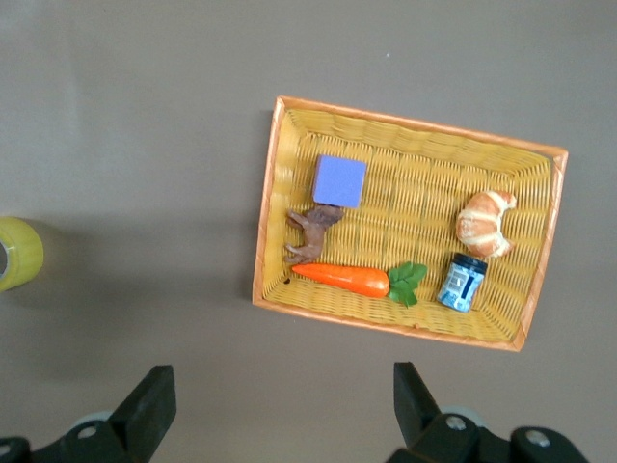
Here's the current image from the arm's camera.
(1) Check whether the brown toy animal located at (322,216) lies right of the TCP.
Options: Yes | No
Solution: Yes
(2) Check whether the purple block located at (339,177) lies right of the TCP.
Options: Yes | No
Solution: Yes
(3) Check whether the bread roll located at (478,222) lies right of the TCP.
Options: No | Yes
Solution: Yes
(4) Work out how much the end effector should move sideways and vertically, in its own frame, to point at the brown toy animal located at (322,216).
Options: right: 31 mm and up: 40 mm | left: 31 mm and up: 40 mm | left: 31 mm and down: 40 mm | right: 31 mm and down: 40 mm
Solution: right: 31 mm and up: 40 mm
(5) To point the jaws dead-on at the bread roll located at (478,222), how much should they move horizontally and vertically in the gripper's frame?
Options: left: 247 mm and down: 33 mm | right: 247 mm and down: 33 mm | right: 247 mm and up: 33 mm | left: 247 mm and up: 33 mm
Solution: right: 247 mm and up: 33 mm
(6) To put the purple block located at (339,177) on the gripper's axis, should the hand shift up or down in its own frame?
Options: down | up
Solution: up
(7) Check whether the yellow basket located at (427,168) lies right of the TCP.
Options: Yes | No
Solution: Yes
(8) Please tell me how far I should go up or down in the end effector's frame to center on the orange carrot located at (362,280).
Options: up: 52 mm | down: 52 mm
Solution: down: 52 mm
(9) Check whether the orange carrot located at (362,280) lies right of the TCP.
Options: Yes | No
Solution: Yes
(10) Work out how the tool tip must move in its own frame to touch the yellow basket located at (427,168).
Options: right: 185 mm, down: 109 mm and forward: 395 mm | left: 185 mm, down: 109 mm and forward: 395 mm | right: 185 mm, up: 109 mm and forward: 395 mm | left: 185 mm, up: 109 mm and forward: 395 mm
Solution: right: 185 mm, up: 109 mm and forward: 395 mm
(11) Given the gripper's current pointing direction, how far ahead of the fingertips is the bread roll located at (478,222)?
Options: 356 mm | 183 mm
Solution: 356 mm
